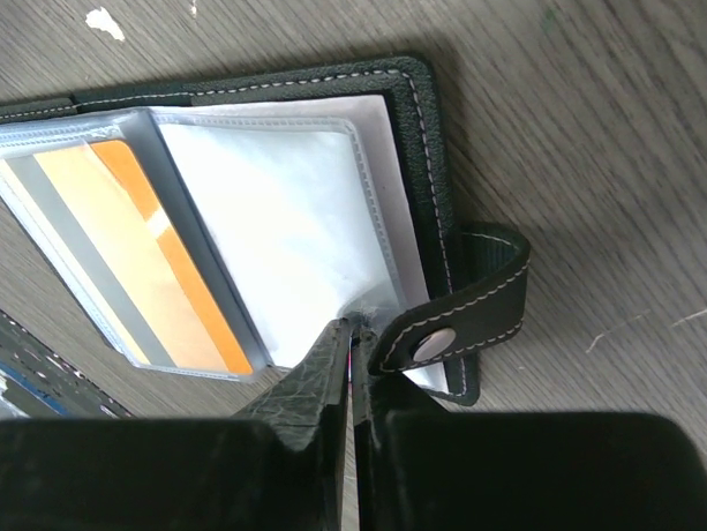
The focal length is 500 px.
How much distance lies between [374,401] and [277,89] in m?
0.065

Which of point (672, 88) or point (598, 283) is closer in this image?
point (672, 88)

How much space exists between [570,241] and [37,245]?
6.36 inches

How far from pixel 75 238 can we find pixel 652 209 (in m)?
0.155

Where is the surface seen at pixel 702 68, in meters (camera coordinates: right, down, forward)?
(0.057, -0.032, 0.081)

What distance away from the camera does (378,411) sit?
0.265ft

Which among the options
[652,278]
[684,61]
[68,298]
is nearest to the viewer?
[684,61]

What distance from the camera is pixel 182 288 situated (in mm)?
150

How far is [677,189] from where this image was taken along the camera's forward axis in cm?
9.4

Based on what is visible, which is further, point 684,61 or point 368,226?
point 368,226

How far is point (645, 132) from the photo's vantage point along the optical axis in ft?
0.295

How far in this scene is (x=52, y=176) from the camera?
0.139 metres

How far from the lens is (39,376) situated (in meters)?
0.286

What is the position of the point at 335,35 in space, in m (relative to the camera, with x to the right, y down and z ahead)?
(-0.004, -0.046, 0.100)

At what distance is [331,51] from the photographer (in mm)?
103

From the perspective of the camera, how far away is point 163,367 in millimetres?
185

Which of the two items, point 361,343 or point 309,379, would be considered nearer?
point 309,379

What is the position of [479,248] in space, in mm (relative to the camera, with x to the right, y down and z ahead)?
(29, -4, 115)

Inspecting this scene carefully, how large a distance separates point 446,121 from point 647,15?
0.038 m

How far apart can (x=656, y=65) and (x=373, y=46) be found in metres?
0.051

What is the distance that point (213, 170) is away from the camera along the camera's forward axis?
12.2 cm

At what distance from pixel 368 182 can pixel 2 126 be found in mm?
108

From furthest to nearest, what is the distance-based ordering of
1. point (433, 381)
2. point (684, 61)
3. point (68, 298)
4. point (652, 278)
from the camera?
point (68, 298)
point (433, 381)
point (652, 278)
point (684, 61)
